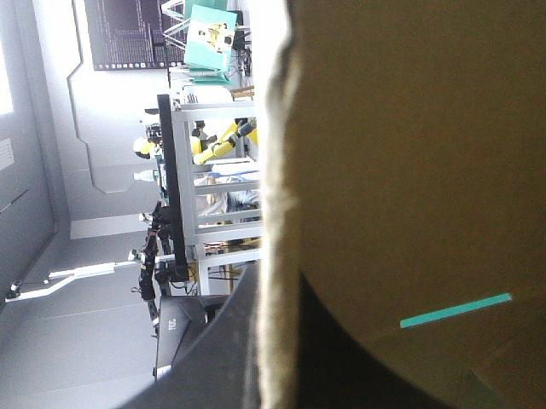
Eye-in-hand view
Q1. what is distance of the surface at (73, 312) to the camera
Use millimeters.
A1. It's roughly 3403 mm from the lens.

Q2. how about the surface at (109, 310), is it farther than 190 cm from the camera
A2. yes

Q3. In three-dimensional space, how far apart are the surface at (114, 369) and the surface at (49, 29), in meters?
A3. roughly 3.451 m

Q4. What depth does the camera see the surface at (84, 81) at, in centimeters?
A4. Looks like 452.9 cm.

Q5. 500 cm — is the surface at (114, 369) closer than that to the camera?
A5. yes

